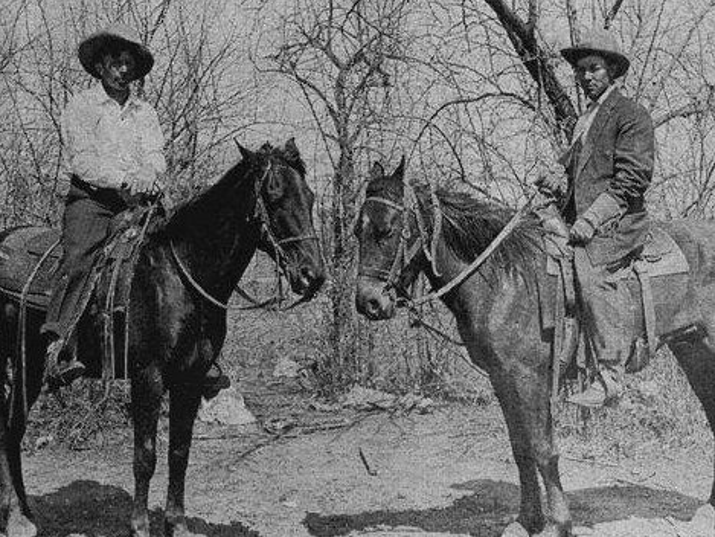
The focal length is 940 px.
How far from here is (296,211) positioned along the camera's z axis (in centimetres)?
538

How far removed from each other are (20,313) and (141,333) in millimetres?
1160

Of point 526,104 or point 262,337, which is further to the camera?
point 262,337

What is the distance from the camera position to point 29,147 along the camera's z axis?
9940 millimetres

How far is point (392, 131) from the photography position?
9.47m

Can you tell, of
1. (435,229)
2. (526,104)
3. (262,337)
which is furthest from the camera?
(262,337)

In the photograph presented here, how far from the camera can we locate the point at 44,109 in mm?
9558

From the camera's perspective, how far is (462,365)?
10472 millimetres

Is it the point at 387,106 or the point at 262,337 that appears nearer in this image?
the point at 387,106

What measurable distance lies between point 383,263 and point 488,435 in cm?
379

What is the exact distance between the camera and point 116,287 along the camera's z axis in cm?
594

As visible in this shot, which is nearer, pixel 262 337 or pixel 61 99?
pixel 61 99

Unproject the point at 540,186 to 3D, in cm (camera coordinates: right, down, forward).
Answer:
(130, -58, 667)

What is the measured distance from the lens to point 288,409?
1002 cm

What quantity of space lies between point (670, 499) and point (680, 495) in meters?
0.18

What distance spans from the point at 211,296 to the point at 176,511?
1.45 m

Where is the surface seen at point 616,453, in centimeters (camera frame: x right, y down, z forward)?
(225, 161, 813)

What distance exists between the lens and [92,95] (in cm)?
627

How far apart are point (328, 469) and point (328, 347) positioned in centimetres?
244

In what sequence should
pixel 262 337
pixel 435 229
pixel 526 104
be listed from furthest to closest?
pixel 262 337 > pixel 526 104 > pixel 435 229

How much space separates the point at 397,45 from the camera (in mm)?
9482

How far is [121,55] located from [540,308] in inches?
128

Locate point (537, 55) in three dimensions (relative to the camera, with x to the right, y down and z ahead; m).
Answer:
(1.65, -1.95, 8.64)
